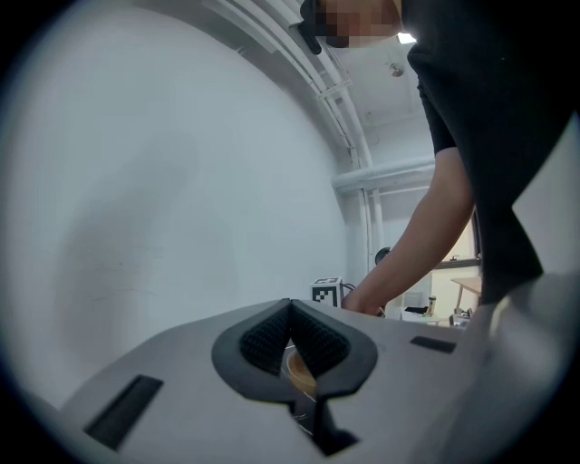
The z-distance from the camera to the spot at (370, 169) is one hundred forty-two centimetres.
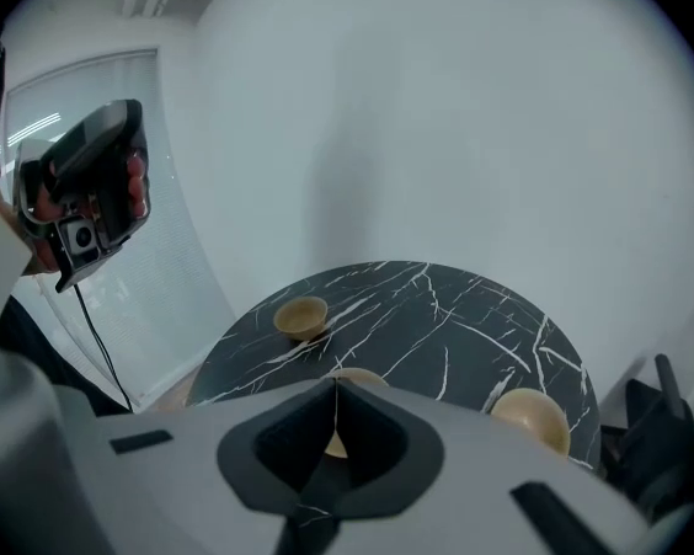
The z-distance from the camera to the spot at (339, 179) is sixty-five centimetres.
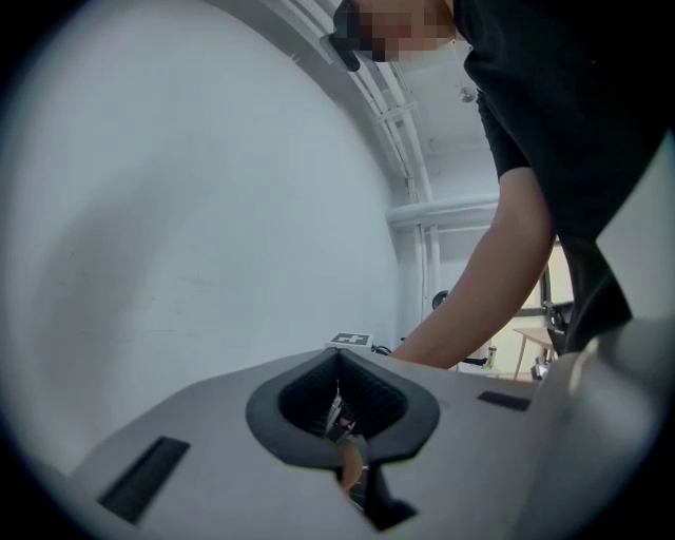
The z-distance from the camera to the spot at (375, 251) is one hundred fifty centimetres.
